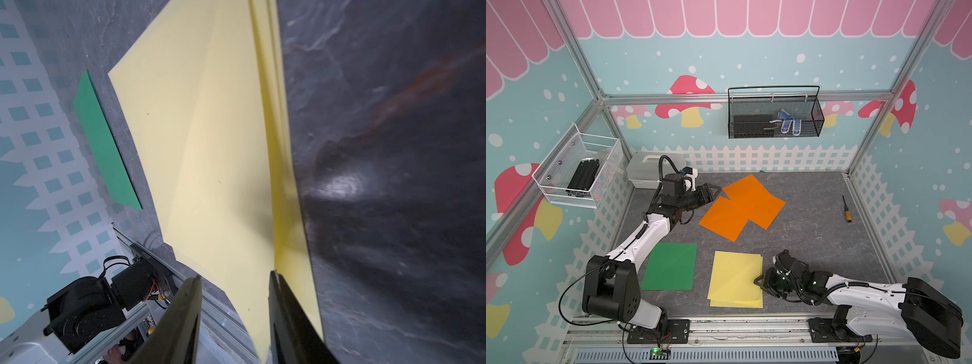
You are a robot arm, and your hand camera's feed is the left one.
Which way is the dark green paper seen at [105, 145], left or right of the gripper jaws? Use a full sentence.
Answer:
Aligning the TCP with the dark green paper seen at [105, 145] requires a shift to the left.
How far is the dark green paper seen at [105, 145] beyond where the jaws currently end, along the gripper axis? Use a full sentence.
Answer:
The dark green paper seen at [105, 145] lies ahead of the gripper tips, along the gripper axis, by 245 mm.
